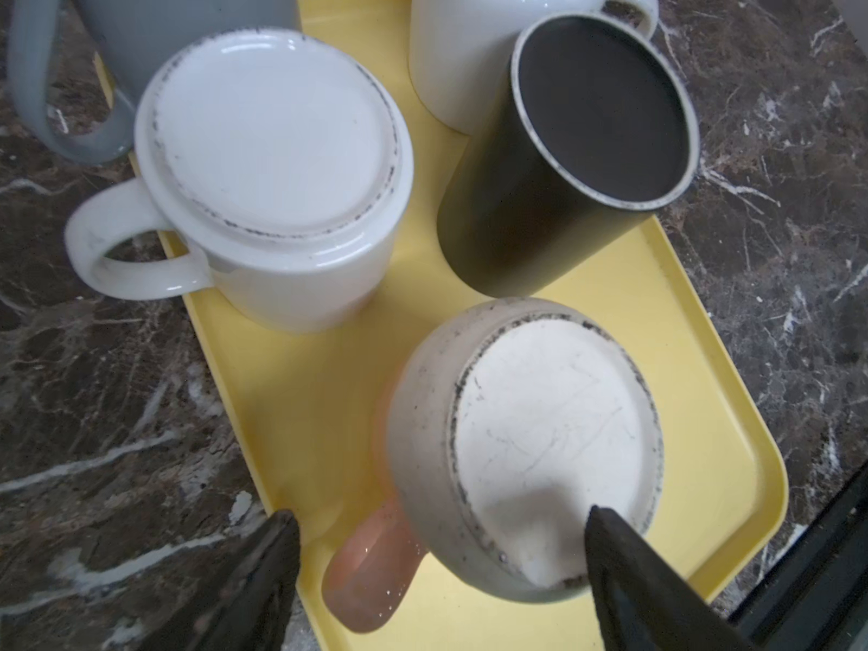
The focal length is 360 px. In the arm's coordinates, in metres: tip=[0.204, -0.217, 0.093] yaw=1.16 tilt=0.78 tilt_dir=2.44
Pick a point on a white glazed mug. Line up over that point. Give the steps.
White glazed mug: pixel (276, 140)
Going straight down, the gripper lands at: (439, 537)
Offset right in the picture ≈ -0.050 m
Offset up in the picture ≈ 0.105 m
Picture right, in the arm's axes = (cos(yaw), sin(yaw)) = (cos(1.16), sin(1.16)) = (0.399, 0.917)
Picture up, in the arm's axes = (-sin(yaw), cos(yaw)) = (-0.917, 0.399)
Move = offset right · picture right + offset up · picture up = -0.050 · (0.399, 0.917) + 0.105 · (-0.917, 0.399) = (-0.116, -0.004) m
New position = tip + move = (0.204, -0.217) + (-0.116, -0.004) = (0.088, -0.221) m
Distance to move = √((-0.116)² + (-0.004)²) = 0.116 m
Lined up before the move (within 0.02 m)? 0.116 ≥ 0.02, so no
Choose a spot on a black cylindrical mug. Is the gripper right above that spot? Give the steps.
Black cylindrical mug: pixel (596, 113)
Going straight down, the gripper lands at: (439, 537)
Offset right in the picture ≈ 0.056 m
Offset up in the picture ≈ 0.128 m
Picture right, in the arm's axes = (cos(yaw), sin(yaw)) = (cos(1.16), sin(1.16)) = (0.399, 0.917)
Picture up, in the arm's axes = (-sin(yaw), cos(yaw)) = (-0.917, 0.399)
Move = offset right · picture right + offset up · picture up = 0.056 · (0.399, 0.917) + 0.128 · (-0.917, 0.399) = (-0.095, 0.102) m
New position = tip + move = (0.204, -0.217) + (-0.095, 0.102) = (0.109, -0.115) m
Distance to move = √((-0.095)² + 0.102²) = 0.139 m
Lined up (within 0.02 m)? 0.139 ≥ 0.02, so no
